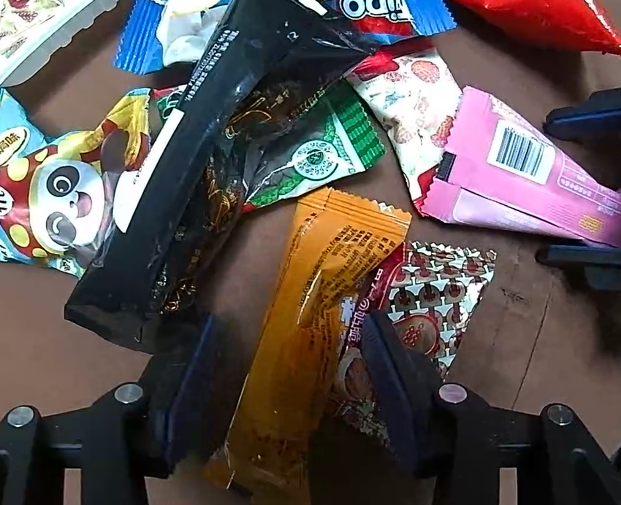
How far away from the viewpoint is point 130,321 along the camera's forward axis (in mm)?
107

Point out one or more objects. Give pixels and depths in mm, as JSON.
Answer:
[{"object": "orange packet", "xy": [317, 323], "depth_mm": 120}, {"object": "red-and-silver patterned packet", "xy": [433, 310], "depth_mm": 126}]

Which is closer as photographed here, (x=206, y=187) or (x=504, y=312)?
(x=206, y=187)

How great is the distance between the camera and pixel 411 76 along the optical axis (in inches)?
5.32

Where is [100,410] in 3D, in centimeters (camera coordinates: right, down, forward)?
(-4.2, 3.3, 6.4)

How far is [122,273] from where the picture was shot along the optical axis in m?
0.102

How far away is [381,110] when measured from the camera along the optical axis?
0.135 metres

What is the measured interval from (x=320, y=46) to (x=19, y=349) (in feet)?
0.661

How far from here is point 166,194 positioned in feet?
0.332

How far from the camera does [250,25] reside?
0.098 m

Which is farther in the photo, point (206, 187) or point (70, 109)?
point (70, 109)

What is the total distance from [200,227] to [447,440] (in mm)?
92

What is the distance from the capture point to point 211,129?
100 mm

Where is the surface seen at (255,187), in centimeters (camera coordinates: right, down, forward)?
(-2.0, -2.3, 13.5)

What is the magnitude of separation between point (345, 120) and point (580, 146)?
0.136 metres

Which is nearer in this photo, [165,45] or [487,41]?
[165,45]

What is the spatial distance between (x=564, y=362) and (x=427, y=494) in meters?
0.086

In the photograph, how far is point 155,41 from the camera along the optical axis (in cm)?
12.9
